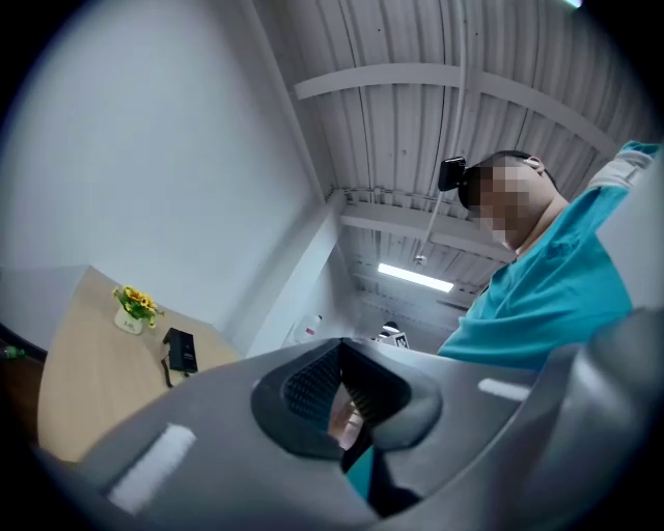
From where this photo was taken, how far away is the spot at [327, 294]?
2.75 m
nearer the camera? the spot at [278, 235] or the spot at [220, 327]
the spot at [220, 327]
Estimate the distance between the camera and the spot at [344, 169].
1.69 m
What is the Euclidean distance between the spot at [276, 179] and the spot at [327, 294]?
2.01 m
